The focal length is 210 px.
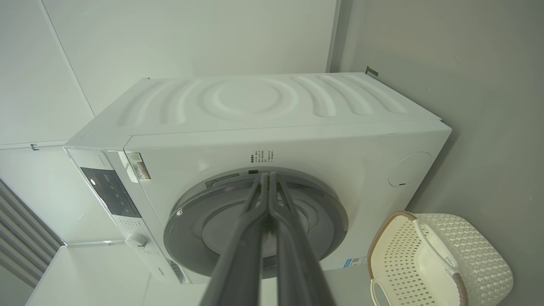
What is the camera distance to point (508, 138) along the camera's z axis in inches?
11.02

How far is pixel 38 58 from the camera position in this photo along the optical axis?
0.684 m
